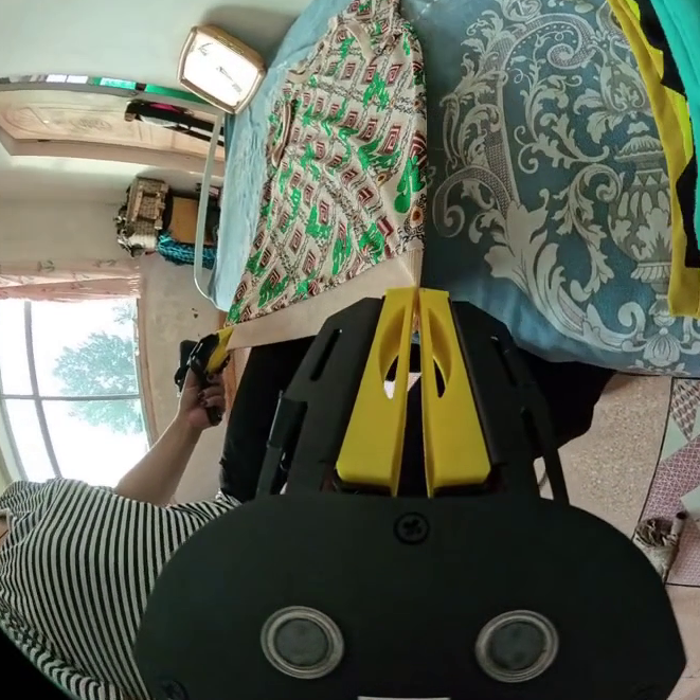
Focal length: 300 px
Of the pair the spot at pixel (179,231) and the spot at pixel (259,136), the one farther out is the spot at pixel (179,231).
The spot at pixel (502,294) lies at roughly 24.2 cm from the camera.
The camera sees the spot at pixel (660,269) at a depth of 12.8 cm.
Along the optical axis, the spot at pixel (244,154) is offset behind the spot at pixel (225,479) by 47.2 cm.
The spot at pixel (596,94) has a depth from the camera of 12.9 cm.
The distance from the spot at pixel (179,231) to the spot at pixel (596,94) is 314.7 cm.
